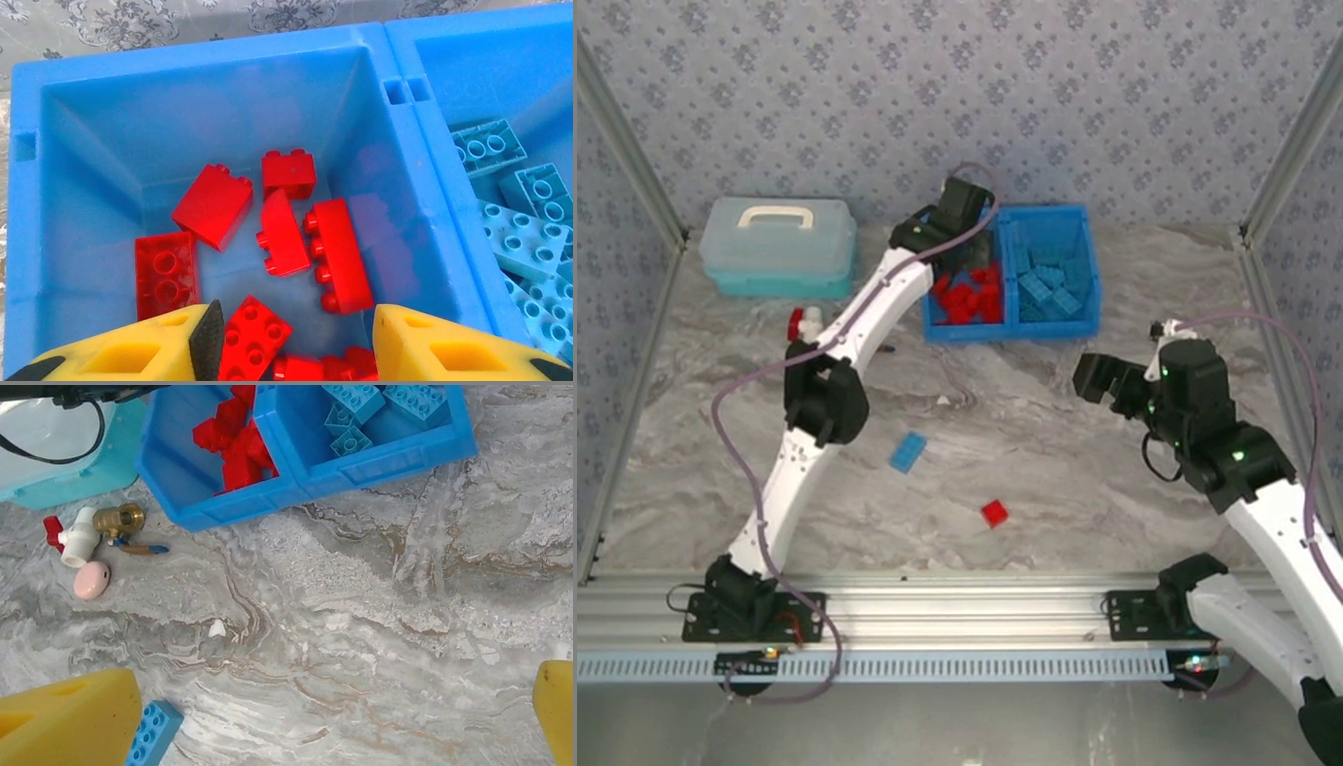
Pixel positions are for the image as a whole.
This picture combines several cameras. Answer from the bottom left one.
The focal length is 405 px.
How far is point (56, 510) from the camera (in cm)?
64.4
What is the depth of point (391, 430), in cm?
40.4
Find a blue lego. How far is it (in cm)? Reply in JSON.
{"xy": [150, 737], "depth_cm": 37.0}
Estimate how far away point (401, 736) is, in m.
0.291
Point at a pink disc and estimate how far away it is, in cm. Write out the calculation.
Position in the image: (93, 580)
Endpoints: (83, 599), (101, 561)
Size in the image = sqrt((101 - 83)**2 + (599 - 561)**2) = 42 px
Physical size ~ 5.1 cm
Distance = focal length * physical size / size in the image = 405 * 5.1 / 42 = 49.2 cm
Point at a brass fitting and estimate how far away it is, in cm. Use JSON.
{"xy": [111, 521], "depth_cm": 50.9}
